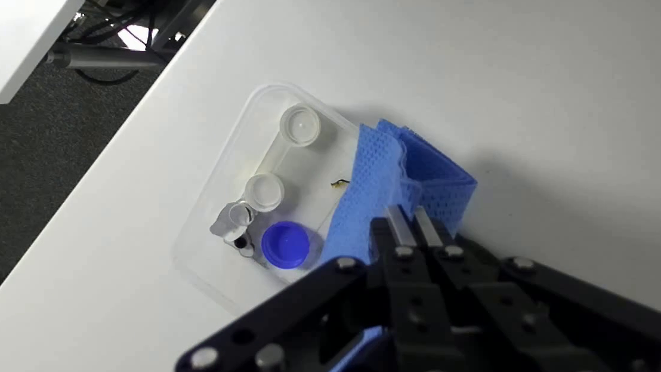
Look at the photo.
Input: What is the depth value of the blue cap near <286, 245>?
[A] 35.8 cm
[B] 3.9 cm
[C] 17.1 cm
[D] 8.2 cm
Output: A
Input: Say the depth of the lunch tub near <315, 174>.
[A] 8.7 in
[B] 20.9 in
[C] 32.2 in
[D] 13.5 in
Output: D
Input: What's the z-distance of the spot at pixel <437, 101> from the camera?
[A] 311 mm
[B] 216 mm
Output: A
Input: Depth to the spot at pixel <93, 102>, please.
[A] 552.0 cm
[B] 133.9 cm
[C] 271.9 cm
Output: B
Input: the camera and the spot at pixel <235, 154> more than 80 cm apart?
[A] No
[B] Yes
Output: A
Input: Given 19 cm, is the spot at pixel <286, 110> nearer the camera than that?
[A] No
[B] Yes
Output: A
